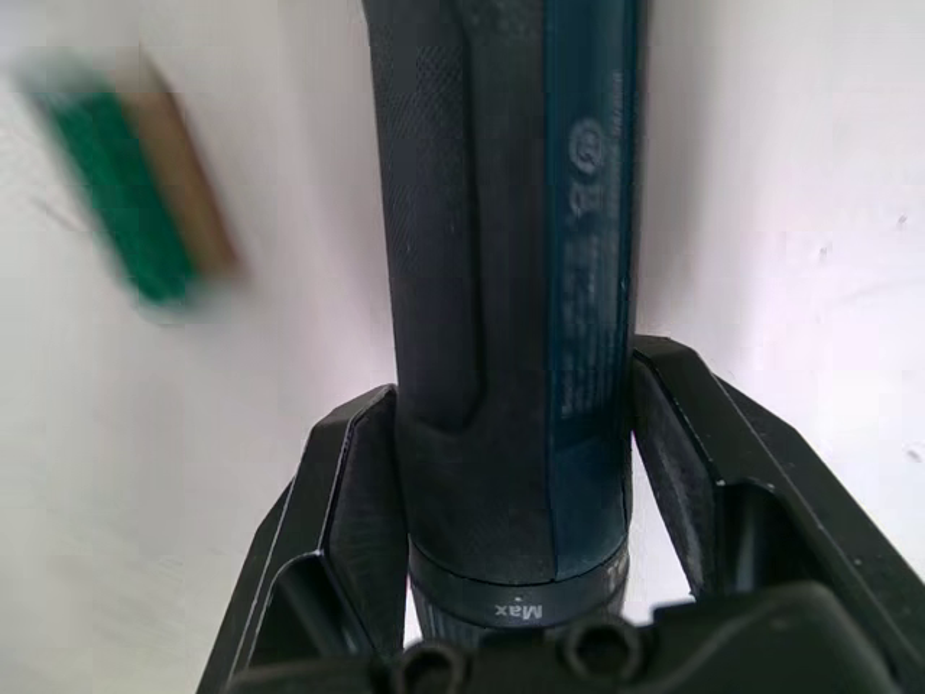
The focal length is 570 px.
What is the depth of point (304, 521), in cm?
6.6
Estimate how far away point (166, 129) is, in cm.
10.2
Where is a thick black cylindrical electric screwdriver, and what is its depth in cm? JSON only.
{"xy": [506, 97], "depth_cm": 6.3}
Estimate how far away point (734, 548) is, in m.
0.064
